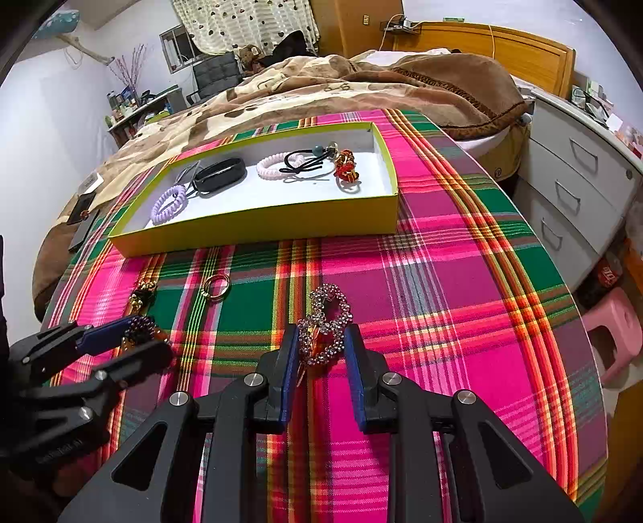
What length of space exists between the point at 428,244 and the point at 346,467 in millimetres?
143

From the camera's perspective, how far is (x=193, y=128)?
68.0 centimetres

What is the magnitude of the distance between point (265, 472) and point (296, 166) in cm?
24.9

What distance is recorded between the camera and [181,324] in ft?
0.490

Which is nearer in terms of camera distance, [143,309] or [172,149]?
[143,309]

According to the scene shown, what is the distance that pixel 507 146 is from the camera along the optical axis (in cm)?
50.0

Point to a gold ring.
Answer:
(216, 287)

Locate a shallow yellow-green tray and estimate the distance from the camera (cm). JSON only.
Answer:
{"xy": [257, 225], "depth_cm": 17.1}

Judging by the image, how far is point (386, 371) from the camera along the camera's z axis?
0.085 m

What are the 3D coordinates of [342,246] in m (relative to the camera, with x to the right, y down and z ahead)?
(0.016, -0.016, 0.170)

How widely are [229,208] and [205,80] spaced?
2547 mm

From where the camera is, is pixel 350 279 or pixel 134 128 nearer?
pixel 350 279

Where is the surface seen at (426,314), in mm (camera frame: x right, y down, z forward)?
(60, 25, 128)

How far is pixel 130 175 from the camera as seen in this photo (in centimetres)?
57.0

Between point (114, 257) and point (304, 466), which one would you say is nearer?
point (304, 466)

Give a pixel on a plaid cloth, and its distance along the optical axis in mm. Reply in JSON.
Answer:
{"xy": [462, 258], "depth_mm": 146}

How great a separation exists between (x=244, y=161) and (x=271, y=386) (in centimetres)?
27.4

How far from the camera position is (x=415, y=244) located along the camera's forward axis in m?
0.160

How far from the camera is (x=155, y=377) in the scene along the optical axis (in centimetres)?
12.5

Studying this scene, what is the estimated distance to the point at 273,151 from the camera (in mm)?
265

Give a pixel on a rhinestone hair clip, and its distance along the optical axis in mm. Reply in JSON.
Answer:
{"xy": [326, 324], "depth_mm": 128}
